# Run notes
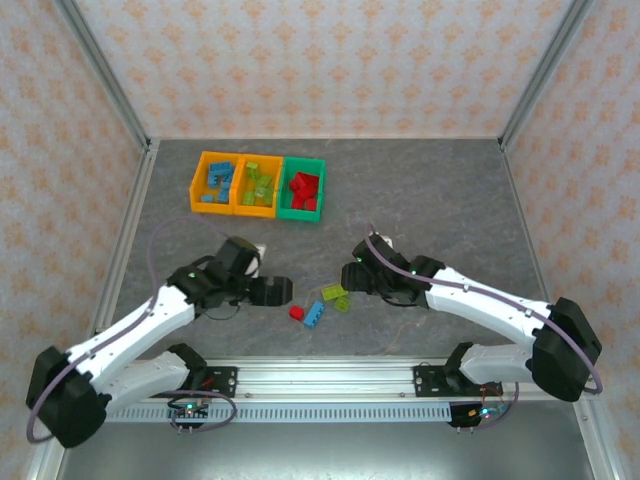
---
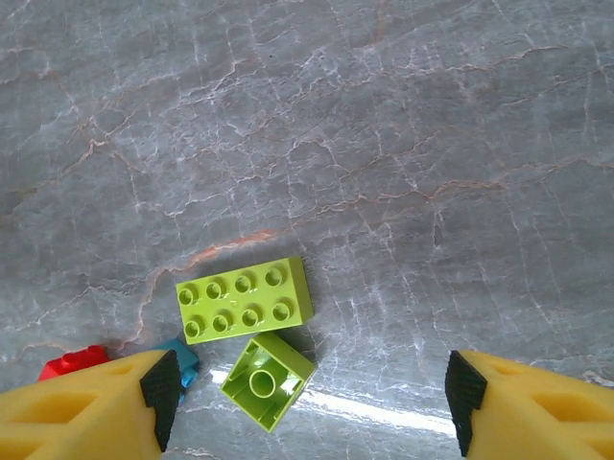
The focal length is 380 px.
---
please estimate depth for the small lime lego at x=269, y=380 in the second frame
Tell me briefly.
0.179 m, roughly.
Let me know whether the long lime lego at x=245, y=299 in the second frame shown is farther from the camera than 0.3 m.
Nope.
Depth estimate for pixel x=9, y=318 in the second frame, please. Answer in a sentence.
It's roughly 0.252 m from the lens.
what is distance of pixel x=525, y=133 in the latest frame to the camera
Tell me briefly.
Estimated at 0.164 m.
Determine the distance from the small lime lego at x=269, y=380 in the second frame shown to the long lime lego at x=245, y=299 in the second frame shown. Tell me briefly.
Somewhere around 0.041 m.
